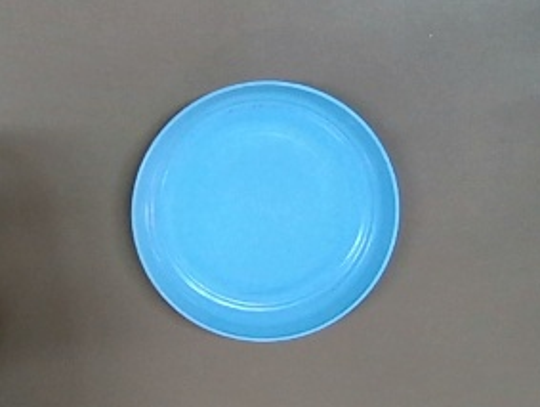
At what distance from the camera does the point at (x=371, y=362) appear, in centimeters? I'd say 62.1 centimeters.
Would the point at (x=497, y=14) be more than 40 centimeters from the camera in this shot? Yes or no? yes
What's the straight distance from the point at (x=497, y=14) over to the point at (x=371, y=362), in centimeters? About 28.5 centimeters.
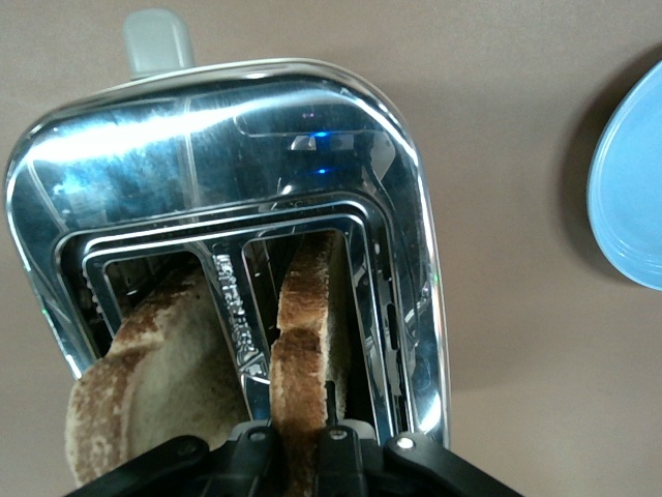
At what distance from the camera does the point at (x=623, y=17) appear, in centimeters? I'd say 27.2 centimeters.
Would the point at (x=441, y=172) be more than 20 centimeters from the camera in this shot? Yes or no? yes
What's the straight distance from the point at (x=441, y=172) over to the point at (x=153, y=430), in centimeters? About 25.9 centimeters.
